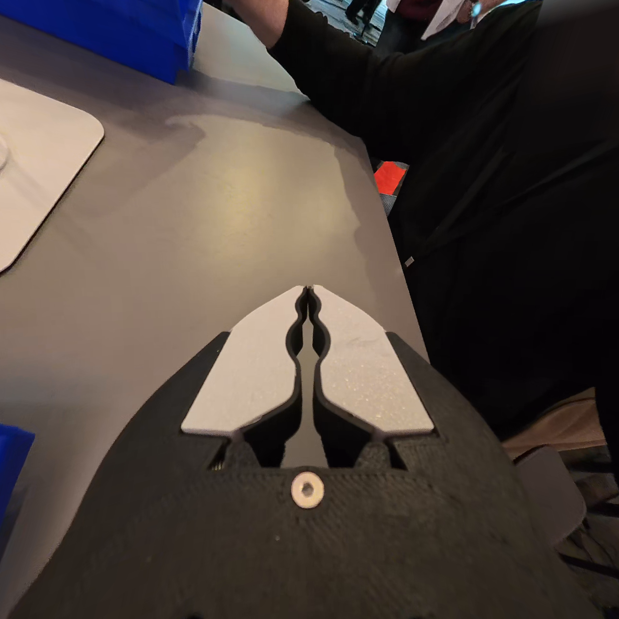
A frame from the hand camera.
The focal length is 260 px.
### If I drew a straight line from the surface at (421, 80) to the surface at (303, 236), how long would it be?
13.0 inches.

### Estimate the distance between the camera and the surface at (474, 505).
2.0 inches.

### Depth to the surface at (405, 251), please.
15.9 inches.

### Taking the surface at (303, 236) as the reference, how far behind it is the surface at (421, 80) in depth?
2.8 inches.

### In terms of distance from the camera, by what margin does the surface at (348, 54) exceed the surface at (25, 496)?
11.1 inches.

### please estimate depth for the surface at (202, 82)
15.8 inches.

